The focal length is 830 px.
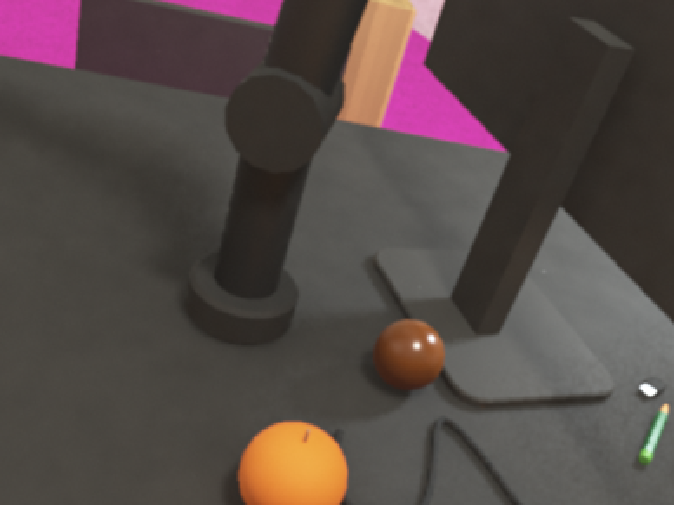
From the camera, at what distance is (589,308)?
860mm

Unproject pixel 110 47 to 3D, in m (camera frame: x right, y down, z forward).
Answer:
(-0.532, -0.479, 1.994)

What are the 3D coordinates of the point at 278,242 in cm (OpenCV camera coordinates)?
(-4.4, -0.8, 63.8)

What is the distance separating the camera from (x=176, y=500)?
0.52 m

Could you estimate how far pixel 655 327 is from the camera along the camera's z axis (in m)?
0.86

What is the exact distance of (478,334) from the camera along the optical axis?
74.6 centimetres

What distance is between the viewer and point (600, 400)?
0.72 meters

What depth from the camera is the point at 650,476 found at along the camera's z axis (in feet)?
2.16

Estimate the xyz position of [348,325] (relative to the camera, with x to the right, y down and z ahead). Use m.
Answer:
(0.010, 0.064, 0.724)

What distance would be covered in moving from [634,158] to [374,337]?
0.26 meters

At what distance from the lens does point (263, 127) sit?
0.57m

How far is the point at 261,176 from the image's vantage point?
0.60 m

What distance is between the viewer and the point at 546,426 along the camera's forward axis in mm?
679
